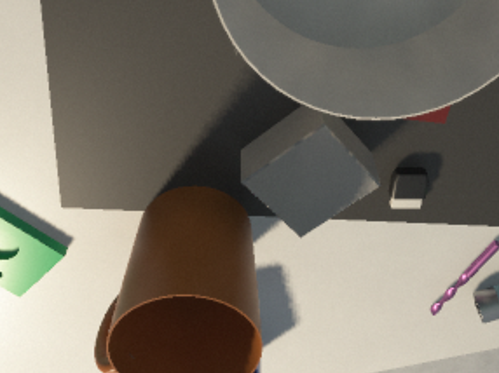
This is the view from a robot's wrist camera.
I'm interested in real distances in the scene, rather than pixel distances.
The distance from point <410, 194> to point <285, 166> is 10.5cm.
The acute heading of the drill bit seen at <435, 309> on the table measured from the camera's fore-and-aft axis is 30°.
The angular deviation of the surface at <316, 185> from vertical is 90°.
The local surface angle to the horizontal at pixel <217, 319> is 87°.
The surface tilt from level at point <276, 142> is 90°.
